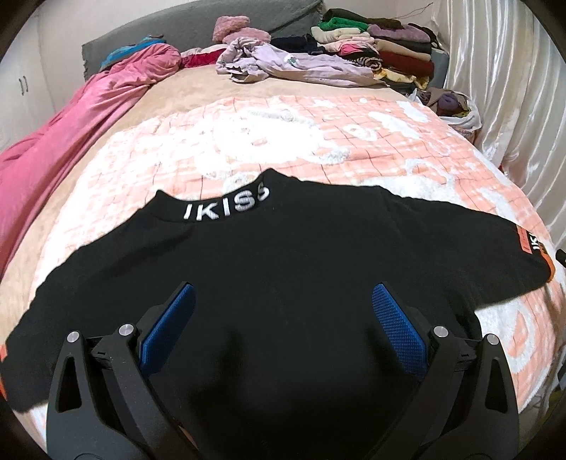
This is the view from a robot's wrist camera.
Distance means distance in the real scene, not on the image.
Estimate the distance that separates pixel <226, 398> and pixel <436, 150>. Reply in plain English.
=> The straight-line distance between pixel <226, 398> and pixel <436, 150> is 0.497 meters.
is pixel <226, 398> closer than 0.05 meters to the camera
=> No.
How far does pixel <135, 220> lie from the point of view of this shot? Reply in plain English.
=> Pixel <135, 220> has a depth from the camera of 0.197 meters.
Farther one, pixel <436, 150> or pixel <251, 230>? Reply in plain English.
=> Of pixel <436, 150> and pixel <251, 230>, the one farther from the camera is pixel <436, 150>.
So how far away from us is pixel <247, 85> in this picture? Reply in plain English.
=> Pixel <247, 85> lies at roughly 0.595 meters from the camera.
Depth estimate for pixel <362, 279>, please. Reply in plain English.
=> The z-distance from the camera to pixel <362, 279> is 0.170 meters.
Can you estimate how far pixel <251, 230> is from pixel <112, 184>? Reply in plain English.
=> As the crow flies, pixel <112, 184> to pixel <251, 230> is 0.282 meters.
